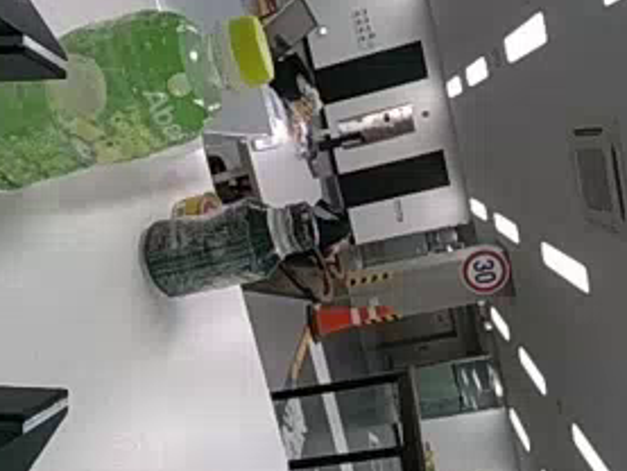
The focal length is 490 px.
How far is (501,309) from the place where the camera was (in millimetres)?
8698

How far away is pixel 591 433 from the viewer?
562.5cm

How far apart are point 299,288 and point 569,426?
20.425 feet

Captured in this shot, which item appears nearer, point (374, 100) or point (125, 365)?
point (125, 365)

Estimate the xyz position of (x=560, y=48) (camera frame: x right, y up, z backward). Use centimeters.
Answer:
(213.8, 162.6, -431.9)

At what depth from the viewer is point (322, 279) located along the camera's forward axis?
5.828 ft

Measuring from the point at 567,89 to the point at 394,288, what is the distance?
4.50m

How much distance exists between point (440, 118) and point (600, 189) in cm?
509.9

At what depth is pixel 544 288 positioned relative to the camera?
6.17 metres

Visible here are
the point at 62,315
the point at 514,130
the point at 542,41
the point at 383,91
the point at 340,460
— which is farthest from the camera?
the point at 383,91

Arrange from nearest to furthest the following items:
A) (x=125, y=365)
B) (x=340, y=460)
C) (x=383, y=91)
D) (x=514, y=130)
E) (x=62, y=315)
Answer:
1. (x=62, y=315)
2. (x=125, y=365)
3. (x=340, y=460)
4. (x=514, y=130)
5. (x=383, y=91)

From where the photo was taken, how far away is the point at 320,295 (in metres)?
1.67

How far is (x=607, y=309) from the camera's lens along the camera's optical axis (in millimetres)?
4543

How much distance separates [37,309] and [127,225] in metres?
0.12

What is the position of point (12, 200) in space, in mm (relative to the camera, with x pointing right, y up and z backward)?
(-161, 19, -255)

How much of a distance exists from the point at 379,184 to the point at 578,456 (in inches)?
206.41

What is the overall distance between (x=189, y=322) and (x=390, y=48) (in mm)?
8881

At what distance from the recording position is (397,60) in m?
8.69

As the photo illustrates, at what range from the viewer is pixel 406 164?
918.4 centimetres

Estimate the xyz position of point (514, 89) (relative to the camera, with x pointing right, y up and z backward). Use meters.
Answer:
(2.285, 1.666, -5.656)

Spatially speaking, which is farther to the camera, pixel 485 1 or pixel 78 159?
pixel 485 1

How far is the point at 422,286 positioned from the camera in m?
8.15
